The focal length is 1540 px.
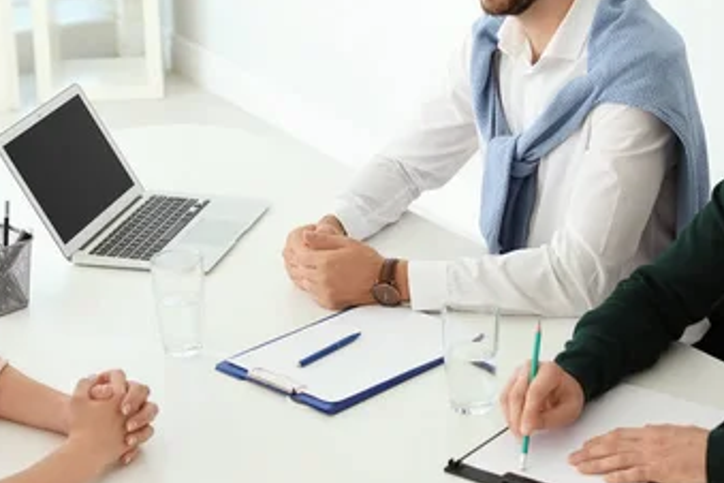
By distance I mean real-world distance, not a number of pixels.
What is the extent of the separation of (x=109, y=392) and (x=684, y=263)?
803mm

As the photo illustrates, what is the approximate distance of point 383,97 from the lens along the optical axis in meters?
4.61

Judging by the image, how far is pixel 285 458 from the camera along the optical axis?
181 centimetres

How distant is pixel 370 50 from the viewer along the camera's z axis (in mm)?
4639

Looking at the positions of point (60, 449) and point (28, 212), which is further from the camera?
point (28, 212)

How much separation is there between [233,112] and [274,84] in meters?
0.22

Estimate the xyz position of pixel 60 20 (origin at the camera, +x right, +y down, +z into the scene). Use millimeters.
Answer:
(-1124, -825, 5716)

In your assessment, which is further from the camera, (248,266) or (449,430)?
(248,266)

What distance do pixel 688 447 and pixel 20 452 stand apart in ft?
2.57

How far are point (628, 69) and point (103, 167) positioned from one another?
871 millimetres

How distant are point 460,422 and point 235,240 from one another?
0.69 metres

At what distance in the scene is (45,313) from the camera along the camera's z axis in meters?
2.22

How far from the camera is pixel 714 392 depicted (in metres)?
1.96

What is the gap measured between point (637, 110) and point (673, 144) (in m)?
0.09

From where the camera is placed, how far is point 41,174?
238 centimetres

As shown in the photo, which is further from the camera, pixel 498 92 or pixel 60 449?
pixel 498 92

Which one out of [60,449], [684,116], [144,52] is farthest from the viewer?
[144,52]

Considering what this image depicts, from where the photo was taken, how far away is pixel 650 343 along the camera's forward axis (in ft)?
6.60

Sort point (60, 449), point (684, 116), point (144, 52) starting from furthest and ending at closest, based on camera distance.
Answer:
point (144, 52)
point (684, 116)
point (60, 449)

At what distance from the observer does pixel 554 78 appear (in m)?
2.54

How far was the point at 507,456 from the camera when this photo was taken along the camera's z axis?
71.1 inches

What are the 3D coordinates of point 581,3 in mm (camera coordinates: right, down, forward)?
(365, -395, 2542)

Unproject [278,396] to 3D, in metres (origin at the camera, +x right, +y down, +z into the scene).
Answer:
(-0.11, 0.20, 1.95)
